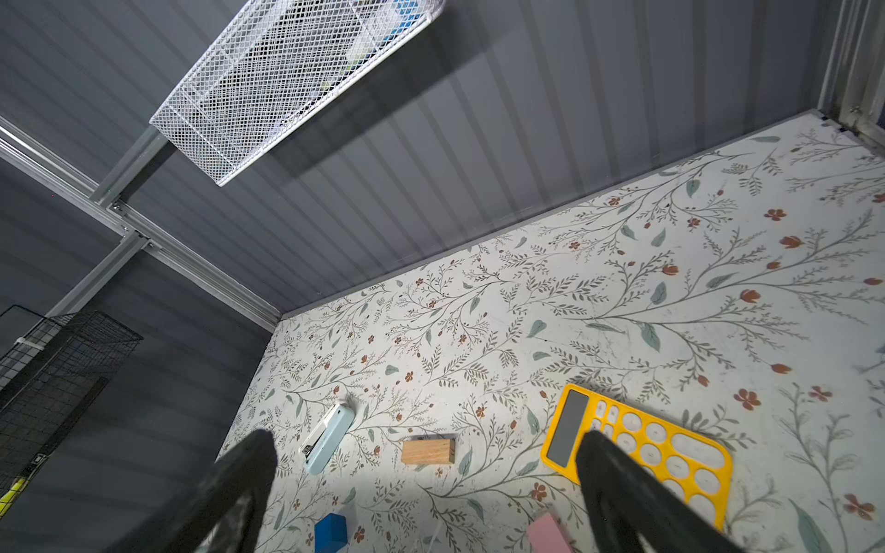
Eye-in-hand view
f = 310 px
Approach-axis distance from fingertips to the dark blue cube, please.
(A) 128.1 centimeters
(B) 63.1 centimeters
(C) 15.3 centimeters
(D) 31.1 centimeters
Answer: C
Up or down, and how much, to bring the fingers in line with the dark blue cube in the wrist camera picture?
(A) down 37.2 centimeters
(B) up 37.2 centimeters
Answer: A
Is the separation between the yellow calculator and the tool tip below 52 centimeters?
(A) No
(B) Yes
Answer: B
